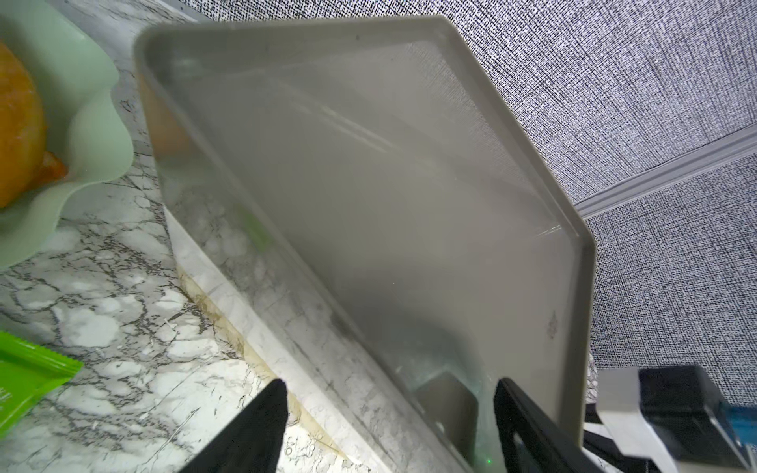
Right or left: which way to slide the gripper toward the green plate @ (72, 69)? left
Report the distance the green plate @ (72, 69) lies ahead of the fingertips along the gripper's heading. around 16.5 centimeters
In the gripper's own coordinates, how far up or down is the green plate @ (72, 69) from its approach axis? 10.4 centimeters up
